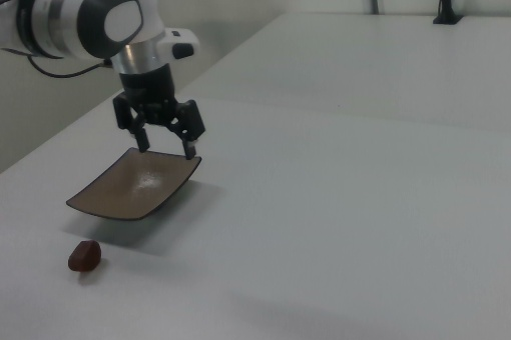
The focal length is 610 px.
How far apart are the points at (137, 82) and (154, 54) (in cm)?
5.2
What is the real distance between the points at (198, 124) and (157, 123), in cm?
6.8
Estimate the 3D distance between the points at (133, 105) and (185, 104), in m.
0.095
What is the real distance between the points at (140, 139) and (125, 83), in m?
0.132
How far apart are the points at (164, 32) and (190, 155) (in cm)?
20.5
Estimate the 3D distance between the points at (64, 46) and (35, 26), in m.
0.044
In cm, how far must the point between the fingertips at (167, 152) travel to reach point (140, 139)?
5.0
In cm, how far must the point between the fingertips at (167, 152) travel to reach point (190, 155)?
5.3
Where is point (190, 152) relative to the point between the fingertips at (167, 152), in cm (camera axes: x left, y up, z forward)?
-4.5, 0.0, -3.1
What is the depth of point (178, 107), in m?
0.946
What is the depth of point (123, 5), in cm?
78.9
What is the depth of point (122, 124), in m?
1.005
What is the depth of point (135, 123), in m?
0.984
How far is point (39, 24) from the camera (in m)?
0.772
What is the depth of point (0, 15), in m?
0.767
